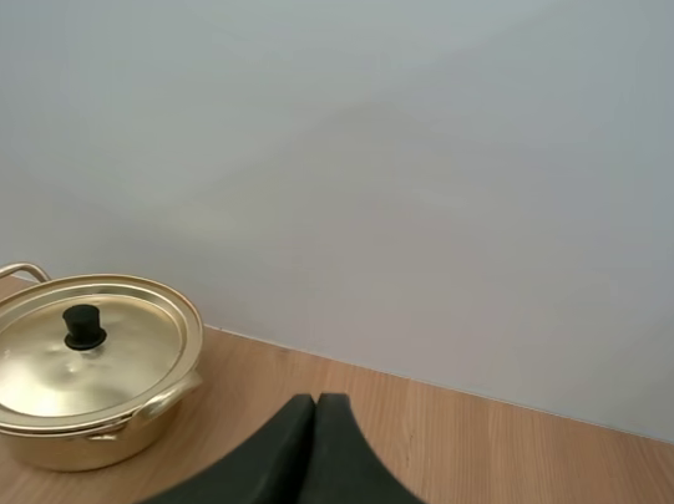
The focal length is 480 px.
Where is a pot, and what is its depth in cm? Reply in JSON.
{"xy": [82, 378], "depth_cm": 33.3}
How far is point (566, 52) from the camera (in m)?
0.316
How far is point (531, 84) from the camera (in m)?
0.329
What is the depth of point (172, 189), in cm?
42.2
